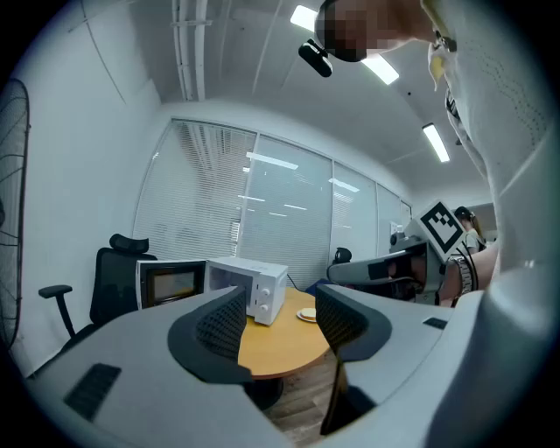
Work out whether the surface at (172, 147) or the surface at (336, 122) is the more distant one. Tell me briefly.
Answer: I'd go with the surface at (336, 122).
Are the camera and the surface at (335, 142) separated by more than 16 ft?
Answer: no
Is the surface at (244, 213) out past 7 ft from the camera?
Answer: no
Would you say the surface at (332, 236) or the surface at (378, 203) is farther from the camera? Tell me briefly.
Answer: That's the surface at (378, 203).
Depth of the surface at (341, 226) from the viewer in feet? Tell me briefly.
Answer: The camera is 5.9 ft from the surface at (341, 226).
